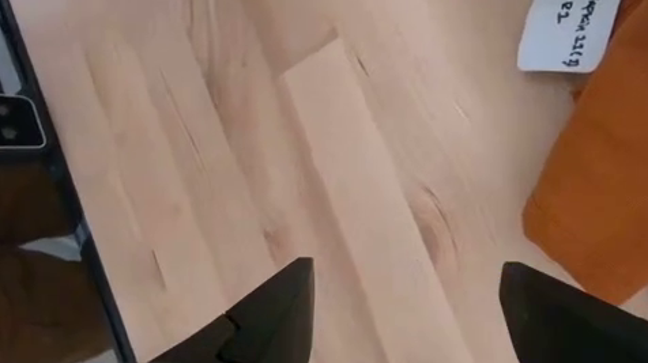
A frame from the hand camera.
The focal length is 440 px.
Estimate the camera's range to the white label located at x=576, y=18.
[A] 43mm
[B] 87mm
[C] 351mm
[D] 174mm
[D] 174mm
Estimate the camera's range to the point at x=489, y=331.
[A] 208mm
[B] 116mm
[A] 208mm
Estimate the camera's range to the point at x=59, y=154.
[A] 997mm
[B] 357mm
[C] 1667mm
[D] 596mm
[B] 357mm
Estimate the camera's range to the point at x=460, y=129.
[A] 43mm
[B] 73mm
[C] 211mm
[D] 124mm
[C] 211mm
Estimate the camera's range to the point at x=489, y=52.
[A] 203mm
[B] 100mm
[C] 49mm
[A] 203mm
Estimate the camera's range to the point at x=321, y=182.
[A] 927mm
[B] 130mm
[C] 481mm
[D] 250mm
[D] 250mm
Distance of the point at x=539, y=261 from the lens?
[A] 196mm
[B] 90mm
[A] 196mm
